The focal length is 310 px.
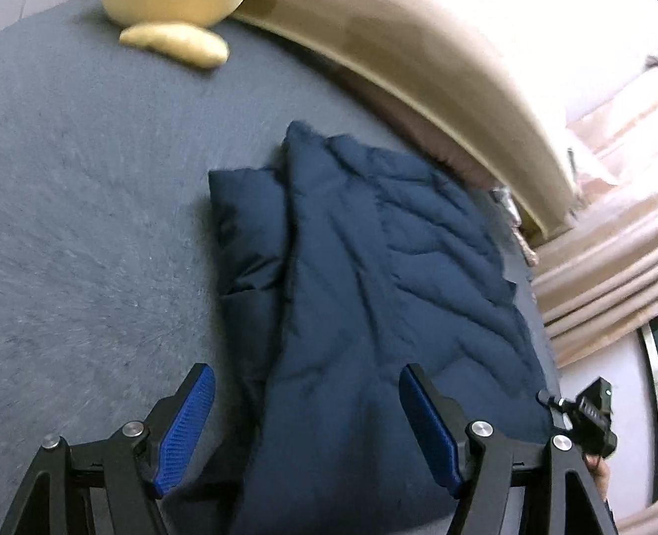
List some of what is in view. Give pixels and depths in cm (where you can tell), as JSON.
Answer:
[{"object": "grey bed", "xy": [32, 244]}, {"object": "tan headboard", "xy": [405, 45], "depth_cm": 42.9}, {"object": "dark blue puffer jacket", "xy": [355, 304]}]

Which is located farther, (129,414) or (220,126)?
(220,126)

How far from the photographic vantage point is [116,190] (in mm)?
148

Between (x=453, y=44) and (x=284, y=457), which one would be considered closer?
(x=284, y=457)

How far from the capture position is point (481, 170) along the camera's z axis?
2.273 ft

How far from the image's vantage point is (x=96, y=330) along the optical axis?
0.111m

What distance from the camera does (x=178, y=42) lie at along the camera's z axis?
0.225m

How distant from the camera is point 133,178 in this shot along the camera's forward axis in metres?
0.159

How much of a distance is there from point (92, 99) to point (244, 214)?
173 millimetres

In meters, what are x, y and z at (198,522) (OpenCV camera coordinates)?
(-0.061, 0.124, 0.097)

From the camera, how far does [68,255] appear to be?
0.114 m

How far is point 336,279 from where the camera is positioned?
17.2 cm

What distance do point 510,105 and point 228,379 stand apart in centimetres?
71.7

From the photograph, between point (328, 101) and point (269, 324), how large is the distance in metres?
0.407

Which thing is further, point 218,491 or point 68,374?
point 218,491

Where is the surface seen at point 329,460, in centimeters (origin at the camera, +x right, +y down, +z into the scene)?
(0.2, 8.9, 11.9)

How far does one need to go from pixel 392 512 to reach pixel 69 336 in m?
0.187

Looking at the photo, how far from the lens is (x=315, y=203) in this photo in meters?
0.191
